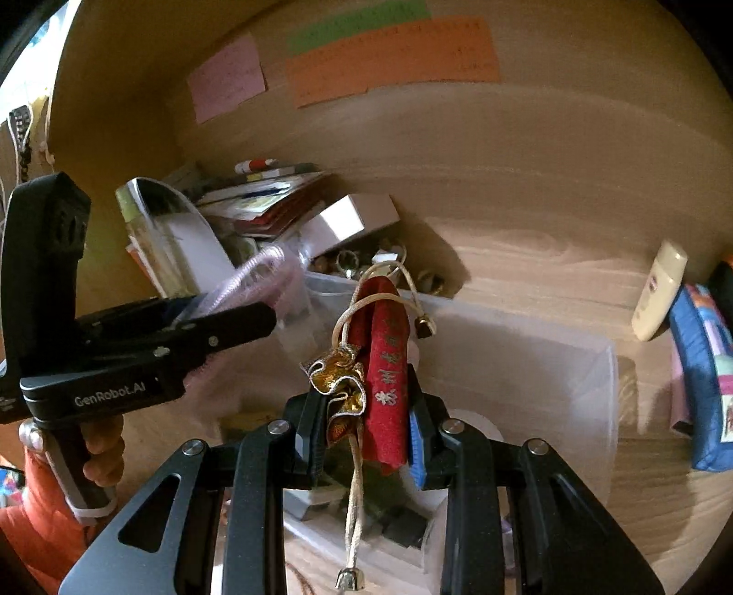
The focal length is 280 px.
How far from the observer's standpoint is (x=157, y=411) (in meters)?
0.24

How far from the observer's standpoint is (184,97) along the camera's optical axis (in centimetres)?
27.3

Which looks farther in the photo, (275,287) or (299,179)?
(299,179)

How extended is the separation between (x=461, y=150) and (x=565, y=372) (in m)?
0.21

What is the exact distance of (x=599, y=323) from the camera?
21.0 centimetres

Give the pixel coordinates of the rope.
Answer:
(356, 488)

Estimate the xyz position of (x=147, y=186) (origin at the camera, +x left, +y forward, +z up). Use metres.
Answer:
(0.172, 0.164, 0.094)

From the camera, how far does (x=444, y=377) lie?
8.56 inches

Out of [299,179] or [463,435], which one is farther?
[299,179]

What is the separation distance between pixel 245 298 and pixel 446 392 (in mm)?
163

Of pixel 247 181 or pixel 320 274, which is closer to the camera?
pixel 320 274

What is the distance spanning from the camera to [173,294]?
312 mm

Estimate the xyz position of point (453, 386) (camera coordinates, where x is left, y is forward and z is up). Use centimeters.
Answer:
(-7.3, 21.0, -6.5)

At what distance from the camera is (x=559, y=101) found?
0.455 feet

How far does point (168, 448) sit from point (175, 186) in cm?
35.7

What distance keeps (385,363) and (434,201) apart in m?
0.21

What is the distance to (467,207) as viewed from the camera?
247mm

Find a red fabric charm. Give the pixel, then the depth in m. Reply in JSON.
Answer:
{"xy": [385, 347], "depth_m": 0.102}

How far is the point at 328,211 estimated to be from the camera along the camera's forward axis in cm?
23.8

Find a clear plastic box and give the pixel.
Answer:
(526, 347)
